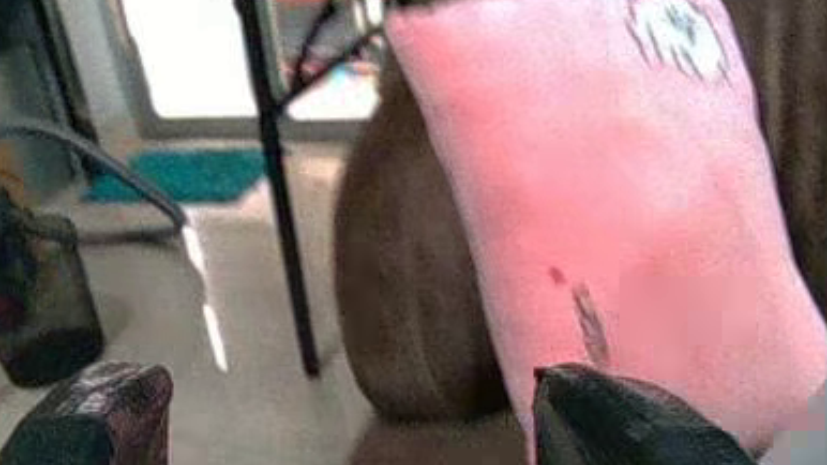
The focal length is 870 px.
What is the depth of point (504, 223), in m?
0.624
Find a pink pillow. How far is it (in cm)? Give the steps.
Pixel: (588, 106)
Edges: (474, 261), (771, 178)
Size in pixels = √((771 - 474)² + (261 - 178)²) = 308 px
Real size ≈ 22.5 cm
Distance = focal length × real size / size in pixels = 870 × 22.5 / 308 = 63.6 cm
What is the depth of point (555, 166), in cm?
61.1
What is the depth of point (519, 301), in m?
0.620
